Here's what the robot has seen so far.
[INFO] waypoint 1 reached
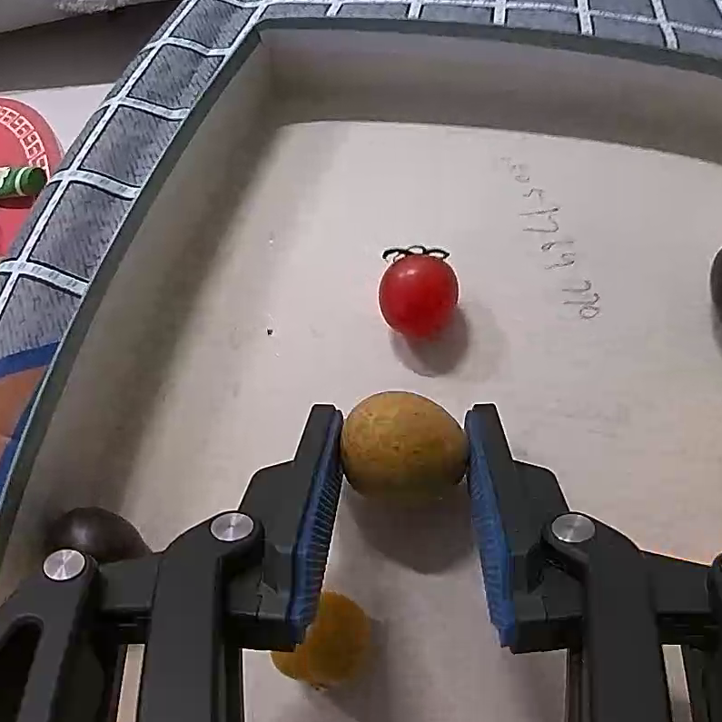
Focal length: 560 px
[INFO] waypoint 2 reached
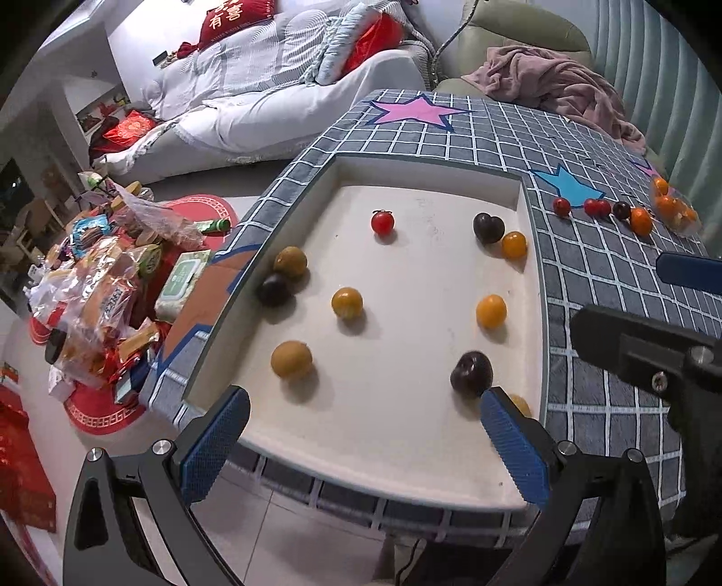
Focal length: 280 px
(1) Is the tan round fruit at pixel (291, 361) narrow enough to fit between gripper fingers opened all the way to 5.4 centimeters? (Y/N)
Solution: Y
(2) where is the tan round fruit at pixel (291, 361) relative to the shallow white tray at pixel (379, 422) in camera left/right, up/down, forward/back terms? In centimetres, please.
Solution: left by 5.3, up by 3.7, forward by 0.4
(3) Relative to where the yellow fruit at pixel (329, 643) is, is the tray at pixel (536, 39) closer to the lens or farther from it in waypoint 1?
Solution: farther
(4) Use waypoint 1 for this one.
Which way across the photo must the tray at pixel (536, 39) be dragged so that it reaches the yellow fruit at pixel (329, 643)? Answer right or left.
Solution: left
